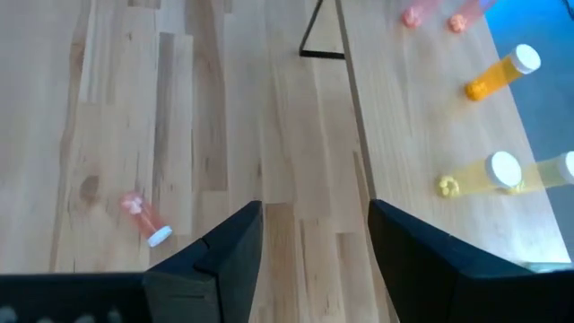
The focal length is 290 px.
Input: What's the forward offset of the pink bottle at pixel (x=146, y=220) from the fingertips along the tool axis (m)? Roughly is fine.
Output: ~0.19 m
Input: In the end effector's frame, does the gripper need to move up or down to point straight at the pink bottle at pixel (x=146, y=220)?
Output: down
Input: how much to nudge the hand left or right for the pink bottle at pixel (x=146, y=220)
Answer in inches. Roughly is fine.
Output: 7 in left
